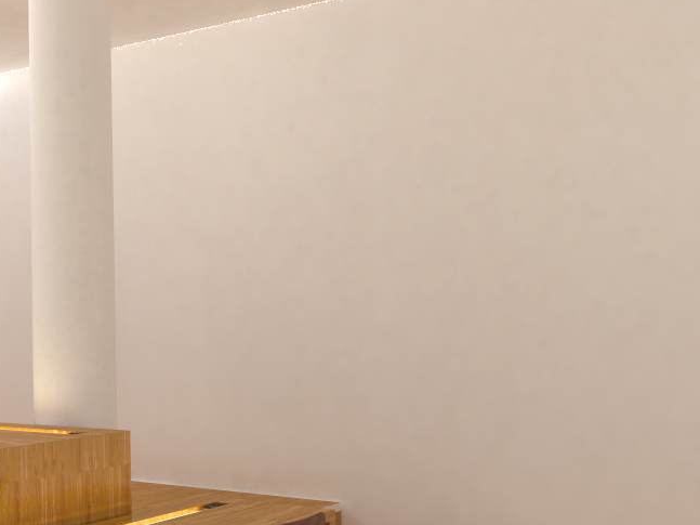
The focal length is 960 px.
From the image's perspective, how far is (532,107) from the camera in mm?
5307

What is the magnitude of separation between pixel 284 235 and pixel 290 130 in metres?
0.67

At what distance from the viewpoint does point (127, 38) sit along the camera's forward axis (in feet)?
22.3

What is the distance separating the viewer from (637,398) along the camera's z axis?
4948 mm

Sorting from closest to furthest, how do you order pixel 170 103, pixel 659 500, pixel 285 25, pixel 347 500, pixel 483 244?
pixel 659 500, pixel 483 244, pixel 347 500, pixel 285 25, pixel 170 103

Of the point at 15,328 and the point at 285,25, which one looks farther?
the point at 15,328

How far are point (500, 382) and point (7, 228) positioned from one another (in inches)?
172

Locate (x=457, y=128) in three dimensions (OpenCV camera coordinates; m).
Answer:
(0.60, -0.76, 5.54)

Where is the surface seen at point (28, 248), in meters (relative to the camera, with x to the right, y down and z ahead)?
(-2.56, -0.11, 7.46)

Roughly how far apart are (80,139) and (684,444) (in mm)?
3367

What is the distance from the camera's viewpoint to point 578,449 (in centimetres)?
509

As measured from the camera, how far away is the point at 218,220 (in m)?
6.44

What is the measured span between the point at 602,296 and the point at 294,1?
264cm

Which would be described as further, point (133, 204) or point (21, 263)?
point (21, 263)

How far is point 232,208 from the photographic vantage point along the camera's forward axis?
6.38 metres

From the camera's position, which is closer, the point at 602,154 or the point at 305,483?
the point at 602,154

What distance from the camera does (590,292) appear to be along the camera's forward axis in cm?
510

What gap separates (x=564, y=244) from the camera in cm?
518

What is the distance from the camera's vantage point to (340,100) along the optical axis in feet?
19.6

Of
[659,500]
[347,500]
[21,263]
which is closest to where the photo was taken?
[659,500]

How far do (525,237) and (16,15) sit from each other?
3.63m

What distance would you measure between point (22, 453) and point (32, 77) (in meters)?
2.06

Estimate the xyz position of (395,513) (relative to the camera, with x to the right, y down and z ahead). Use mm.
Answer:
(264, 1472, 5637)
